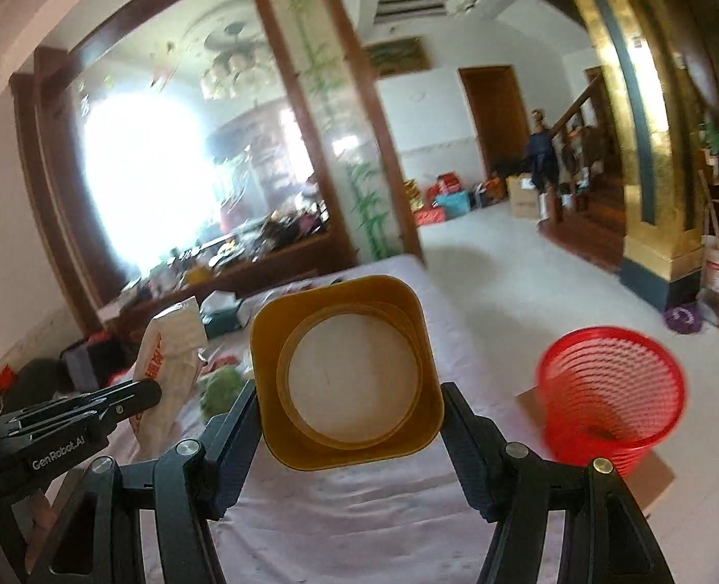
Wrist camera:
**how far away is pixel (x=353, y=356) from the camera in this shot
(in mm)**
113

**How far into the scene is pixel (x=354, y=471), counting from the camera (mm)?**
320

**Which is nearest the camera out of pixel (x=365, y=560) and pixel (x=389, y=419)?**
pixel (x=389, y=419)

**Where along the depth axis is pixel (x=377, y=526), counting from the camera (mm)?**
246

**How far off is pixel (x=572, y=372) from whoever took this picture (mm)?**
349

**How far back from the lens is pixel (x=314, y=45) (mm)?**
941

